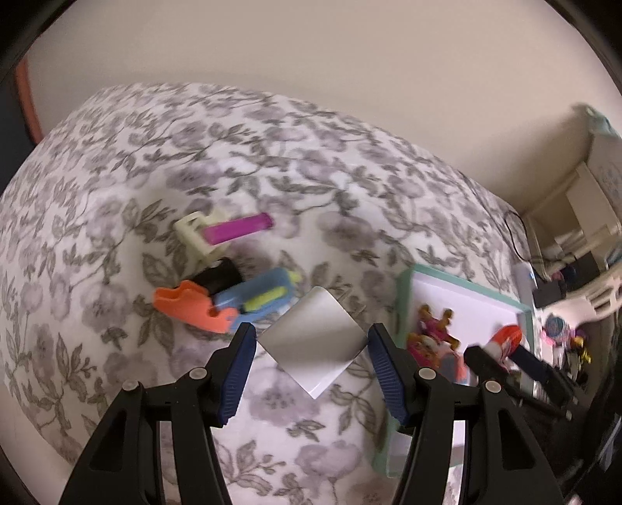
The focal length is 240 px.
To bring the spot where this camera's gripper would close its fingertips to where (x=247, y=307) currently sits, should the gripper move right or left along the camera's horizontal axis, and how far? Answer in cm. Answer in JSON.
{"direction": "left", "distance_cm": 5.4}

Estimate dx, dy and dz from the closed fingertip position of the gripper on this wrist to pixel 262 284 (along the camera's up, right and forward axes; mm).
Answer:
(19, -40, 73)

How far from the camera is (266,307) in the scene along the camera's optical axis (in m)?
0.211

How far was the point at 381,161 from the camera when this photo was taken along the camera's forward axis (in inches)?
14.29

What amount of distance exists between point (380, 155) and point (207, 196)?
0.954 ft

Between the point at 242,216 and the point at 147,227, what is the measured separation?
4.59 inches

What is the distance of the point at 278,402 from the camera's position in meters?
0.191

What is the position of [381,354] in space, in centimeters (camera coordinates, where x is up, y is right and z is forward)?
(-3.7, 3.1, 9.4)

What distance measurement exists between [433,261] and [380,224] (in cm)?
9.2

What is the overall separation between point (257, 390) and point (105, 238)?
0.246 metres

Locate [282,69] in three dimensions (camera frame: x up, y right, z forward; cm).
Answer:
(40.4, -5.7, 36.1)

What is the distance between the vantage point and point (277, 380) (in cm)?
19.9

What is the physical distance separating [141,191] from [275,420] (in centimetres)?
30.5

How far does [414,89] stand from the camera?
343mm

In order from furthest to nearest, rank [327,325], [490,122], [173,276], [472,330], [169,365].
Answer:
1. [490,122]
2. [472,330]
3. [173,276]
4. [169,365]
5. [327,325]

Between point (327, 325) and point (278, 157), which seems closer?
point (327, 325)

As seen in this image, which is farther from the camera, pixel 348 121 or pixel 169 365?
pixel 348 121

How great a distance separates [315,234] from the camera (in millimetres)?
272

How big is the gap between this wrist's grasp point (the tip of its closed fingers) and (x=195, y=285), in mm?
111

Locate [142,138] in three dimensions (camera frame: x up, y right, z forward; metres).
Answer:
(0.215, -0.280, 0.283)

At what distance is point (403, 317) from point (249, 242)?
0.181 meters

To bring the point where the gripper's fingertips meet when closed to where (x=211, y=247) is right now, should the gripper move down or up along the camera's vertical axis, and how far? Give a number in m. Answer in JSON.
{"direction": "up", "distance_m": 0.053}

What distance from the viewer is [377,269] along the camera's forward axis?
27.2cm

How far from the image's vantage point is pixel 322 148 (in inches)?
13.46

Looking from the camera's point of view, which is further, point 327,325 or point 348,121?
point 348,121

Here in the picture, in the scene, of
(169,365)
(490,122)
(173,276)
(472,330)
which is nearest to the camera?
(169,365)

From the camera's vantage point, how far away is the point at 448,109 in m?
0.352
